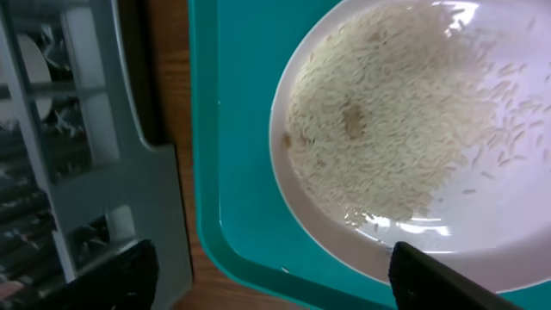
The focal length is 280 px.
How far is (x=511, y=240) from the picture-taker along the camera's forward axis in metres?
0.17

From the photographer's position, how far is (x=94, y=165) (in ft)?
0.63

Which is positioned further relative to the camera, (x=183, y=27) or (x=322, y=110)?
(x=183, y=27)

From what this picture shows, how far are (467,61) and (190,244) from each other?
0.27 meters

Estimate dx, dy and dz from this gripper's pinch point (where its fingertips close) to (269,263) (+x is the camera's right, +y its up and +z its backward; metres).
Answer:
(-0.003, -0.061, -0.149)

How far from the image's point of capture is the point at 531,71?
139mm

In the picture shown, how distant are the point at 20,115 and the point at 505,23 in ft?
0.85

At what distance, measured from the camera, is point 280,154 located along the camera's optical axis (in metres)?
0.20

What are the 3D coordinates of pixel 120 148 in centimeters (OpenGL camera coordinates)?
(-11.3, 0.4, -20.5)

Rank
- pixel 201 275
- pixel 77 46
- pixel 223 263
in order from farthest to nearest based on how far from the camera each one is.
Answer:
1. pixel 201 275
2. pixel 223 263
3. pixel 77 46

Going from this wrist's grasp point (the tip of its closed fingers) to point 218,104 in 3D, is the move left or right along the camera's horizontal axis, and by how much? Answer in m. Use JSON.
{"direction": "left", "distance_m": 0.043}

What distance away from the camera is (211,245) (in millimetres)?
248

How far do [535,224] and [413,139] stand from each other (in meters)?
0.08

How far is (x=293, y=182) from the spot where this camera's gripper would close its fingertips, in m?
0.11

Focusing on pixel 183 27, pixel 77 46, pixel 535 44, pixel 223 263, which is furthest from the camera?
pixel 223 263

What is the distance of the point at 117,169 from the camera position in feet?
0.67

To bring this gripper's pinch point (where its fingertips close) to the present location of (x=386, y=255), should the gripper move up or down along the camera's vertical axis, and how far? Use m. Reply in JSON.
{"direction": "down", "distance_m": 0.036}

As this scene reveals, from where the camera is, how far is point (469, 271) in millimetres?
177

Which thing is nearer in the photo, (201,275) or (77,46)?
(77,46)

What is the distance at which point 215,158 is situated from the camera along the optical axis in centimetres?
23.3

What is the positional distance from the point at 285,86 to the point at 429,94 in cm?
8.7

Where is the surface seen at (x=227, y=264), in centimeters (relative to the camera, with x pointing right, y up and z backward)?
(-4.0, -9.8, -24.5)

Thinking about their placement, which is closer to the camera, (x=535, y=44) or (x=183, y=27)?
(x=535, y=44)

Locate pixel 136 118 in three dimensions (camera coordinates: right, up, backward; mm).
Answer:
(-105, 27, -213)

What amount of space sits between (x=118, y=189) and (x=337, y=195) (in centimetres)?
16.1

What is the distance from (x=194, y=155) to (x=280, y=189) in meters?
0.08

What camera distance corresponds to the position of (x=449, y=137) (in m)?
0.16
